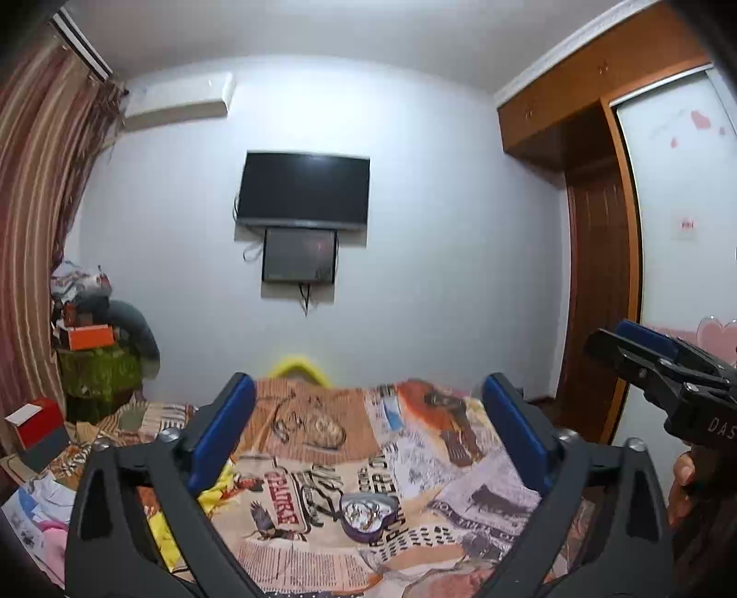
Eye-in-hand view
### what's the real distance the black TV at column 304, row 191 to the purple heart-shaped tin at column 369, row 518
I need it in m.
1.51

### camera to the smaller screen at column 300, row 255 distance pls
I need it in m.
1.49

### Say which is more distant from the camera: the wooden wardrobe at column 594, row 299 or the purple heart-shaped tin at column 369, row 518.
wooden wardrobe

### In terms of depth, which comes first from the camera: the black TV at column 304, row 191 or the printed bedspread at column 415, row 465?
printed bedspread

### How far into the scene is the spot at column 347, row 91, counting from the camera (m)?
1.55

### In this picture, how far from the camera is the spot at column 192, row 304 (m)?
1.43

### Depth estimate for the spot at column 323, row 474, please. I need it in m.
0.52

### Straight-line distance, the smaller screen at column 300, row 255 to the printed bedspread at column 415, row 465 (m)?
1.21

